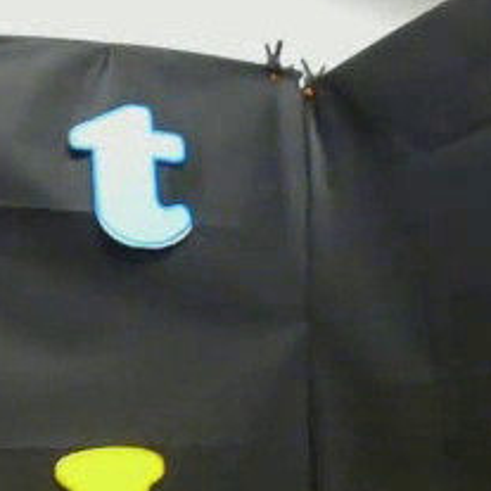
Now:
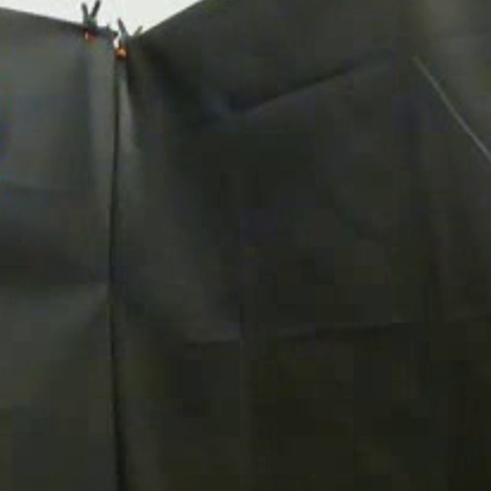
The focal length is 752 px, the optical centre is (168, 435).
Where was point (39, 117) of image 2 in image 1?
[232, 159]
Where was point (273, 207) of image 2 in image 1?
[465, 247]
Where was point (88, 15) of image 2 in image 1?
[273, 56]
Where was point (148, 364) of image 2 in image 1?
[347, 400]
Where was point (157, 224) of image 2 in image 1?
[355, 262]
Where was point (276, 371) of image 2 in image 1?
[469, 410]
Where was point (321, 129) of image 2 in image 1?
out of view
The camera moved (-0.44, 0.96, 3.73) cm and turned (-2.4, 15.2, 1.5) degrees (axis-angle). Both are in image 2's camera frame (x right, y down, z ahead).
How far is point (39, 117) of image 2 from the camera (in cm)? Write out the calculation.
Match in image 1: (232, 159)
Lens distortion: too large to triangulate
Depth by eye ~ 115.7 cm
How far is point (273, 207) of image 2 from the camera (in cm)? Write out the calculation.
Match in image 1: (465, 247)
Lens distortion: too large to triangulate
Depth by eye ~ 95.1 cm
